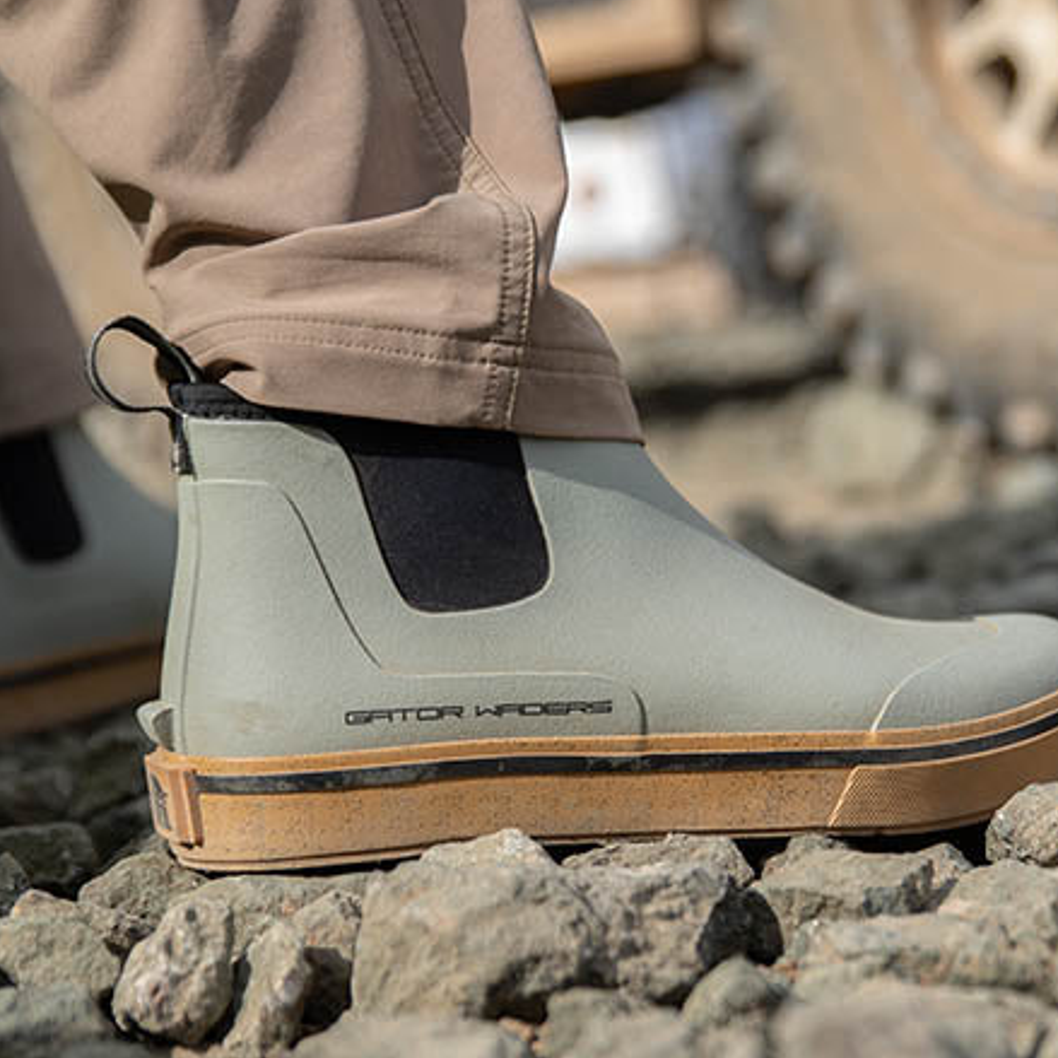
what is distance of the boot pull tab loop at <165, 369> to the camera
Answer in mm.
That's 850 mm.

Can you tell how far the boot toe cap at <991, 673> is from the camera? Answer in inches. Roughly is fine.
The boot toe cap at <991, 673> sits about 34 in away.

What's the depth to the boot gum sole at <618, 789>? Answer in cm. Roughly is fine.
I'd say 85 cm.

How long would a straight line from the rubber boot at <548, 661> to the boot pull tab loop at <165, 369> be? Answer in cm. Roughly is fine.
I'd say 15 cm.

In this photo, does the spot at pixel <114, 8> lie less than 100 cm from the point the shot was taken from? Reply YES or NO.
YES

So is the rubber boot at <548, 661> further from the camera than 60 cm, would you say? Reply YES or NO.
YES

